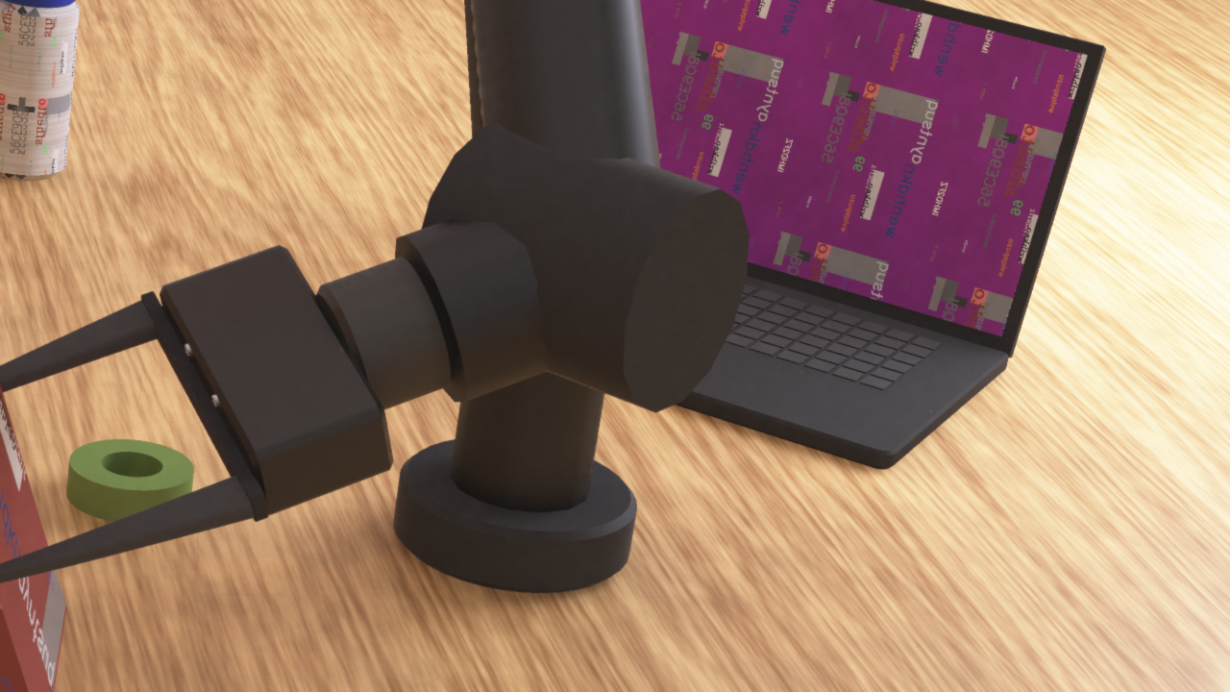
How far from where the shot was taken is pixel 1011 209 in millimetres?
1908

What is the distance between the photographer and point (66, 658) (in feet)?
4.412

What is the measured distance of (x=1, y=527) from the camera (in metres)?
1.132

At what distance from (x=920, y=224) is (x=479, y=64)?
0.725 m

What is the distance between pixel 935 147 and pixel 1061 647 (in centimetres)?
50.3

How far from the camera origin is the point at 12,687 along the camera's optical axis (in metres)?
1.155

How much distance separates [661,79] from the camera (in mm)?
2001

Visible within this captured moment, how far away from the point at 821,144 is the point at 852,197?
0.141ft

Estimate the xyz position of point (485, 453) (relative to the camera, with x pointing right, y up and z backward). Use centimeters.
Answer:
(-6.6, -5.5, -148.7)

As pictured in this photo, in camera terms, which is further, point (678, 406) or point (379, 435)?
point (678, 406)

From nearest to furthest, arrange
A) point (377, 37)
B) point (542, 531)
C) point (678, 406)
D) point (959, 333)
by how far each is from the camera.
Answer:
point (542, 531), point (678, 406), point (959, 333), point (377, 37)

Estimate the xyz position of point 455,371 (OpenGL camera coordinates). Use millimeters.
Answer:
(-65, -10, -1185)

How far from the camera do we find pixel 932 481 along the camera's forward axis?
1.708 meters

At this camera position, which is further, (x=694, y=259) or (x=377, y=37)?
(x=377, y=37)

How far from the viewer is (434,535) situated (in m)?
1.484

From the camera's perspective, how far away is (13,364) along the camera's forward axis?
46.84 inches

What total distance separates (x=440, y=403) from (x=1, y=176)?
1.412 ft
